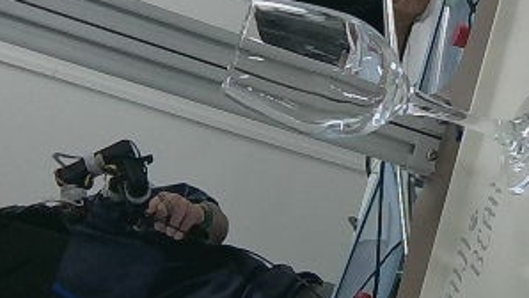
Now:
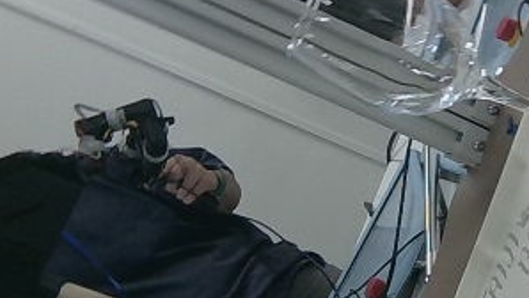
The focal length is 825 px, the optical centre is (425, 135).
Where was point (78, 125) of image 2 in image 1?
[58, 174]
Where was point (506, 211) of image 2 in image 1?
[458, 217]
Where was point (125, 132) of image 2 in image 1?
[106, 176]
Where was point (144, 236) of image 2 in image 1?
[139, 272]
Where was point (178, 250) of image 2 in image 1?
[173, 282]
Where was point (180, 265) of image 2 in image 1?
[176, 296]
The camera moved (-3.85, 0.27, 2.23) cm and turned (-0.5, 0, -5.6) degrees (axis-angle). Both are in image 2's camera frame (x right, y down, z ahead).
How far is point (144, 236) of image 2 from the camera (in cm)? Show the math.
In image 1: (139, 272)
Lens distortion: small
With the camera's turn undone = (139, 272) rotated by (0.5, 0, 5.6) degrees = (128, 236)
Parallax in x = 128 − 144 = -16 px
Pixels from centre = 128 − 425 = -297 px
Depth = (focal length × move right − pixels from centre × move ahead) / parallax = (825 × (-3.85) − (-297) × 2.23) / (-16) = (-3176.25 − (-662.31)) / (-16) = -2513.94 / (-16) = 157.1 cm
